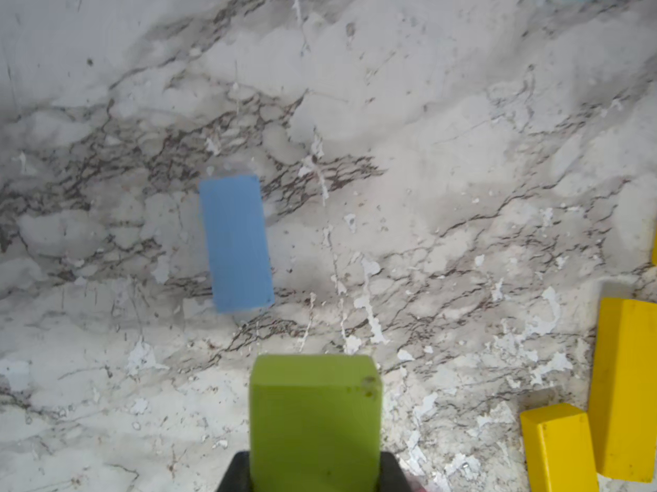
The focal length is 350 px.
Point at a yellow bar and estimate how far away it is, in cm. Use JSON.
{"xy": [555, 428], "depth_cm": 18.7}
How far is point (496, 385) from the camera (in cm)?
20.1
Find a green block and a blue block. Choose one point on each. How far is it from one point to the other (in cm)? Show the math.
Green block: pixel (313, 395), depth ≈ 7.6 cm
Blue block: pixel (229, 196), depth ≈ 17.0 cm
Offset across the image ≈ 6.9 cm
Depth offset = 17.0 - 7.6 = 9.4 cm
Total distance = √(offset across the image² + depth offset²) = √(6.9² + 9.4²) = 11.7 cm
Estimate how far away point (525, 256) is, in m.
0.20
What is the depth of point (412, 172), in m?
0.20
